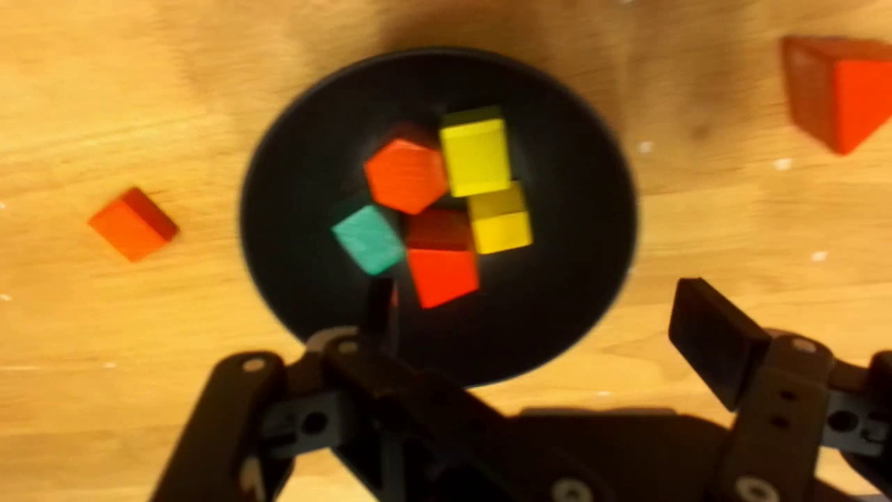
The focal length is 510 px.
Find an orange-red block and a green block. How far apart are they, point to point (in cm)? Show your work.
Orange-red block: pixel (405, 176), depth ≈ 24.3 cm
Green block: pixel (369, 239), depth ≈ 25.6 cm
Difference across the image ≈ 3.5 cm
Depth difference = 25.6 − 24.3 = 1.3 cm
Distance = √(difference across the image² + depth difference²) = √(3.5² + 1.3²) = 3.7 cm
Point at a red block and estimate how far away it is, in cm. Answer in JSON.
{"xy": [444, 275], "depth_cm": 25.5}
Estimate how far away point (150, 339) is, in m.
0.35
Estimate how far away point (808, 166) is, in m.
0.27
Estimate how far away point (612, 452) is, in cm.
8.6
